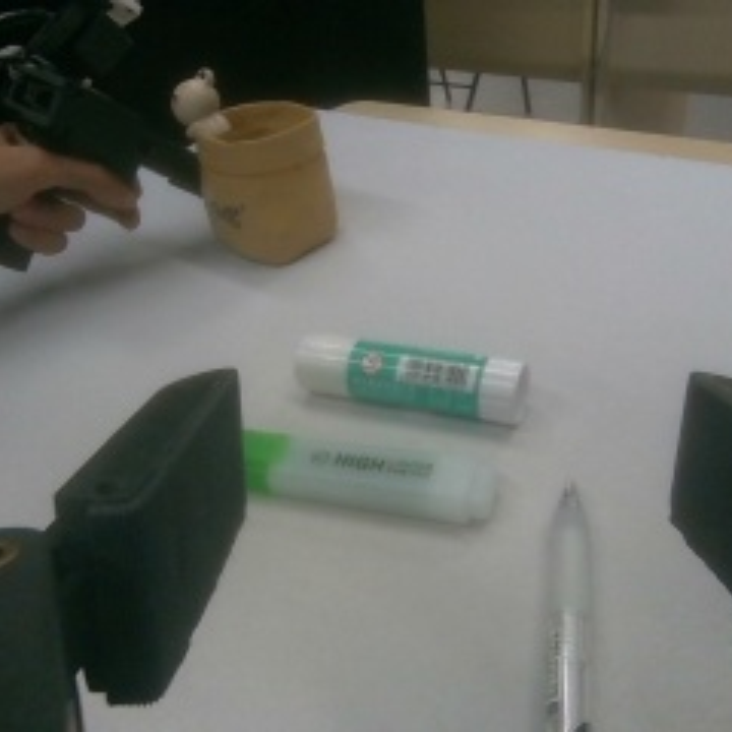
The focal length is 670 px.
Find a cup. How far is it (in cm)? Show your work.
Pixel: (266, 178)
Endpoints: (250, 106), (282, 265)
Size in the image = sqrt((282 - 250)^2 + (265 - 106)^2) = 162 px
True size ≈ 9.6 cm
Distance = focal length * true size / size in the image = 670 * 9.6 / 162 = 39.7 cm
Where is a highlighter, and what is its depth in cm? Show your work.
Pixel: (416, 483)
Endpoints: (365, 506), (373, 445)
Size in the image = sqrt((373 - 365)^2 + (506 - 445)^2) = 62 px
True size ≈ 2.2 cm
Distance = focal length * true size / size in the image = 670 * 2.2 / 62 = 23.8 cm
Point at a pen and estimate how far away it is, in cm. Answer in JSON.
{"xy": [568, 541], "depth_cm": 20.7}
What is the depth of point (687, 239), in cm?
36.6
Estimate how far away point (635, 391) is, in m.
0.272
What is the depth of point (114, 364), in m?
0.337
